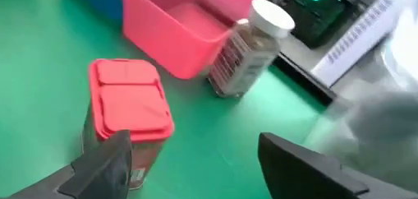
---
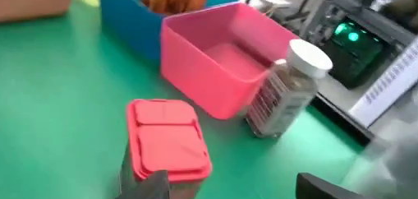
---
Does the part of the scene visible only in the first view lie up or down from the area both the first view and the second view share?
Down

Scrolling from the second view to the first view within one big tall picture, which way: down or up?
Down

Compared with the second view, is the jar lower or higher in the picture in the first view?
Higher

